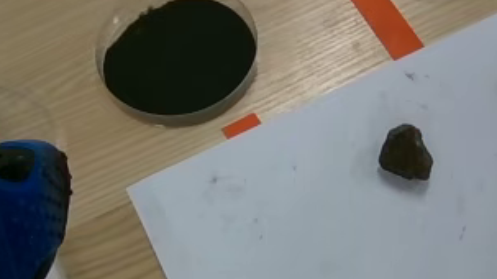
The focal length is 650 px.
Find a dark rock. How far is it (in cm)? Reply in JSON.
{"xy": [407, 158], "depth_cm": 31.5}
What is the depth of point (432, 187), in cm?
32.5
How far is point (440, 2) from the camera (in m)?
0.371
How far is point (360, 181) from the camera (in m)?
0.327
